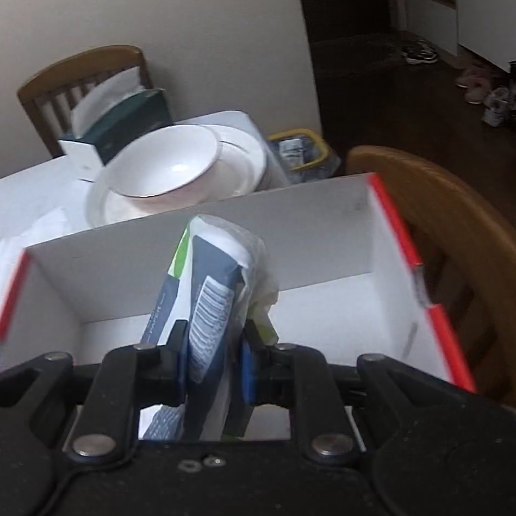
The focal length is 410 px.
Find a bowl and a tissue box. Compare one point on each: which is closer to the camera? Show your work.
Bowl: pixel (159, 170), depth ≈ 42.3 cm
Tissue box: pixel (141, 113), depth ≈ 55.0 cm
Comparison: 42.3 < 55.0
Closer: bowl
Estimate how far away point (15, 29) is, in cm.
103.7
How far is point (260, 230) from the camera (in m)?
0.30
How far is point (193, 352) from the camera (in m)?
0.11
